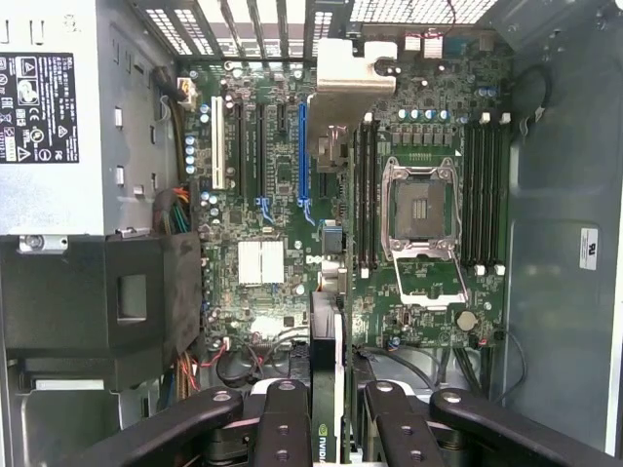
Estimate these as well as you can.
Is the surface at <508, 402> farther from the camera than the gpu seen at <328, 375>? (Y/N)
Y
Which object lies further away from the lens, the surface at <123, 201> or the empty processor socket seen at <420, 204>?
empty processor socket seen at <420, 204>
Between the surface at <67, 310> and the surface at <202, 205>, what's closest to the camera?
surface at <67, 310>
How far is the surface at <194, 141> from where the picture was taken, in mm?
368
